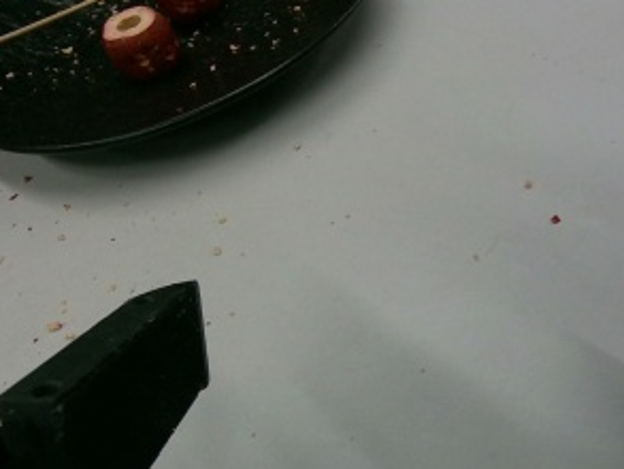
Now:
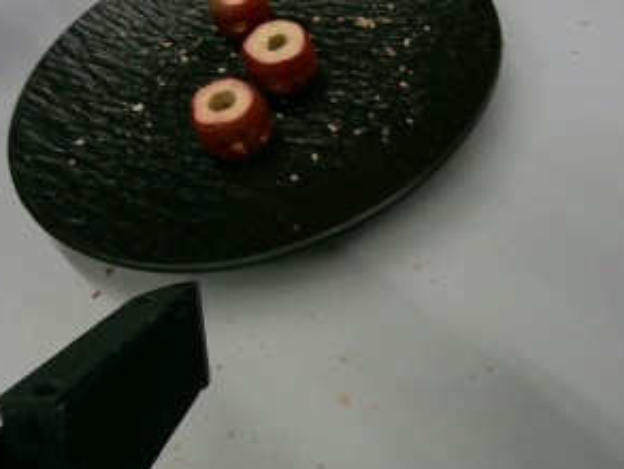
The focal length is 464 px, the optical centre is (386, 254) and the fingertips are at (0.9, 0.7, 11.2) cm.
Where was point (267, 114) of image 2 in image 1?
[171, 34]
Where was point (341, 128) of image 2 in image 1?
[240, 47]
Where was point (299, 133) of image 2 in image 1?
[205, 55]
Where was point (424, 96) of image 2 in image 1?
[311, 10]
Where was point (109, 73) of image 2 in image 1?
[46, 27]
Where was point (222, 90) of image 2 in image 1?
[130, 16]
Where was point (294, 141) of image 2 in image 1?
[200, 61]
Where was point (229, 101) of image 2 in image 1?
[135, 23]
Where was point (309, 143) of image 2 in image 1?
[211, 61]
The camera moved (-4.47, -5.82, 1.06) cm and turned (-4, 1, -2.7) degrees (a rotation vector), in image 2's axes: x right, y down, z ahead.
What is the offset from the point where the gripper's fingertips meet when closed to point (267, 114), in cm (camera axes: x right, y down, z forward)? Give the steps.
In image 1: (171, 34)
Lens distortion: small
Without the rotation = (171, 34) rotated by (4, -1, 2.7) degrees = (165, -20)
Parallax in y = -20 − 114 = -134 px
Pixels from centre = -20 − 254 = -274 px
Depth = (focal length × move down − pixels from centre × move ahead) / parallax = (464 × (-5.82) − (-274) × 1.06) / (-134) = (-2700.48 − (-290.44)) / (-134) = -2410.04 / (-134) = 18.0 cm
Right of the camera = (x − centre x) × depth / focal length = (267 − 386) × 18.0 / 464 = -4.6 cm
Down from the camera = (y − centre y) × depth / focal length = (114 − 254) × 18.0 / 464 = -5.4 cm
Offset = (right, down, depth) − fingertips = (-4.6, -5.4, 18.0) − (0.9, 0.7, 11.2) = (-5.5, -6.1, 6.8) cm
Would closing now pinch that exact spot? no
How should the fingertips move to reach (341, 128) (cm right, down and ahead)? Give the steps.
In image 1: (240, 47)
Lens distortion: small
Without the rotation = (240, 47) rotated by (4, -1, 2.7) degrees = (237, -2)
Parallax in y = -2 − 128 = -130 px
Pixels from centre = -2 − 254 = -256 px
Depth = (focal length × move down − pixels from centre × move ahead) / parallax = (464 × (-5.82) − (-256) × 1.06) / (-130) = (-2700.48 − (-271.36)) / (-130) = -2429.12 / (-130) = 18.7 cm
Right of the camera = (x − centre x) × depth / focal length = (341 − 386) × 18.7 / 464 = -1.8 cm
Down from the camera = (y − centre y) × depth / focal length = (128 − 254) × 18.7 / 464 = -5.1 cm
Offset = (right, down, depth) − fingertips = (-1.8, -5.1, 18.7) − (0.9, 0.7, 11.2) = (-2.7, -5.8, 7.5) cm
Would closing now pinch that exact spot? no
